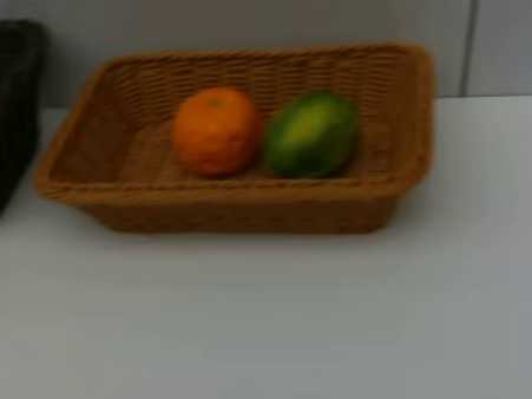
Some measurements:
Actual length of the orange-tan basket, please.
[A] 0.29 m
[B] 0.49 m
=> [A]
Range to the orange-tan basket?
[A] 0.57 m
[B] 1.12 m
=> [A]
